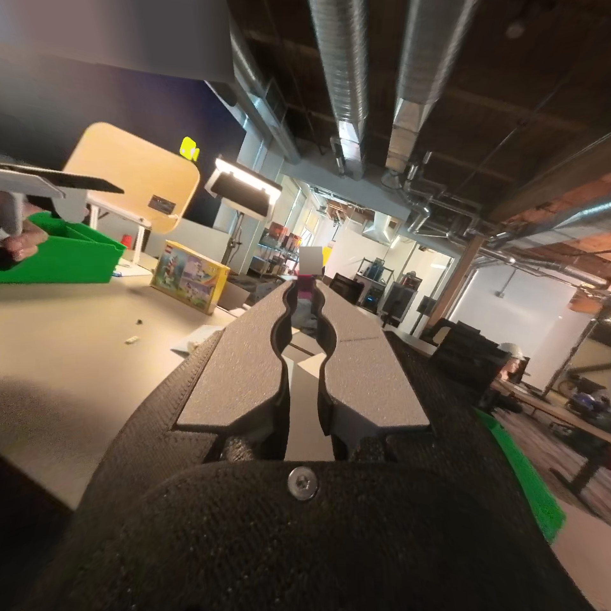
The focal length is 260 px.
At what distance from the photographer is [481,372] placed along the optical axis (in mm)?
1965

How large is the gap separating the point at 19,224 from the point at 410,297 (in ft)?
7.68

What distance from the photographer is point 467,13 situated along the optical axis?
1668 millimetres

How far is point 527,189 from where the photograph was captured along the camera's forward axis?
3438 millimetres

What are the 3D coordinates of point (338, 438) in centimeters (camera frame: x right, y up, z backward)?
(5.6, -22.8, -43.8)

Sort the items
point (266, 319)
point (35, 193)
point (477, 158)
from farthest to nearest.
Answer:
point (477, 158), point (35, 193), point (266, 319)

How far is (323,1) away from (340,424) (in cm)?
283.8

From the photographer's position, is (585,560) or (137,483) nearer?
(137,483)

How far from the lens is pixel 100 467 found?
5.7 cm

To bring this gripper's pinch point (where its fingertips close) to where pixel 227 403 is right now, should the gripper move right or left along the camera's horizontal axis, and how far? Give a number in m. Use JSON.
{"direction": "left", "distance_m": 0.021}

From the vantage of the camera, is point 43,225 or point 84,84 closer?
point 43,225

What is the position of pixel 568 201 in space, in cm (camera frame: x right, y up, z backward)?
(358.6, 141.1, -349.1)

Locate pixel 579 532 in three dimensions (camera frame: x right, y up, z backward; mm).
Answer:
(664, -551, -622)

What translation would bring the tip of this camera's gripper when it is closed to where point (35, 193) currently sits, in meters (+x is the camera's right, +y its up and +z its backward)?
(-0.241, 0.087, -0.076)

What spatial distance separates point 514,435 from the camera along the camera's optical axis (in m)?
3.34

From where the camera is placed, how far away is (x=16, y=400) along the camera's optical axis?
0.905 feet

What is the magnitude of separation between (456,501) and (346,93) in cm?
352.9

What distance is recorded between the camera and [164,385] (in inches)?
2.96

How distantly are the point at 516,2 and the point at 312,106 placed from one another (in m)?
2.60

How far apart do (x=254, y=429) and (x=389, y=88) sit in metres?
4.24

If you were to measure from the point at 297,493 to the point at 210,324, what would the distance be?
0.67 m

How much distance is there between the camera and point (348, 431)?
0.230ft

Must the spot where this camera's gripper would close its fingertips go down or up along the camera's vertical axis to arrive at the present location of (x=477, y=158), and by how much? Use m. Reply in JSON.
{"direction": "up", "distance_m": 2.059}

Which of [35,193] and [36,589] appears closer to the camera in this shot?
[36,589]

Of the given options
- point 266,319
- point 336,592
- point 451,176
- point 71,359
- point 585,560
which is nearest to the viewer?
point 336,592

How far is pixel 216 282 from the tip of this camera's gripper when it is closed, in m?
0.60

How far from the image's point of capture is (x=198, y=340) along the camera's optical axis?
0.54 m
